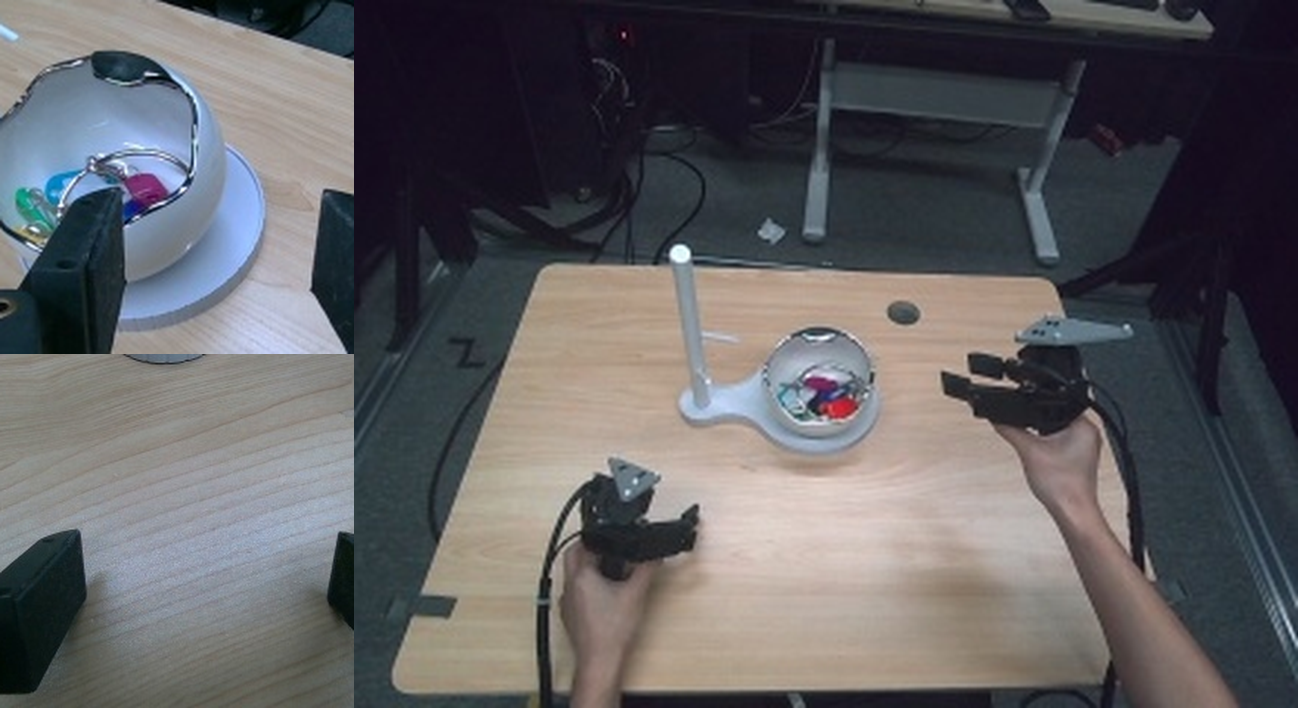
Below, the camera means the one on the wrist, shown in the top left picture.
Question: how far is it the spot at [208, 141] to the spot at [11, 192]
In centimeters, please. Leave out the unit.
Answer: 12.6

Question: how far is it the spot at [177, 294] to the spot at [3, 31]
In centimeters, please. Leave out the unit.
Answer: 19.7

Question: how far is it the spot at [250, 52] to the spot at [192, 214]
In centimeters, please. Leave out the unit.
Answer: 27.0

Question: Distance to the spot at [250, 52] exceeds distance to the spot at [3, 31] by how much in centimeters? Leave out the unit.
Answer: 15.4

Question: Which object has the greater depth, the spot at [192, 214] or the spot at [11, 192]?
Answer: spot at [11, 192]

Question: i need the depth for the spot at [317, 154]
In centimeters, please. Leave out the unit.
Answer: 36.4

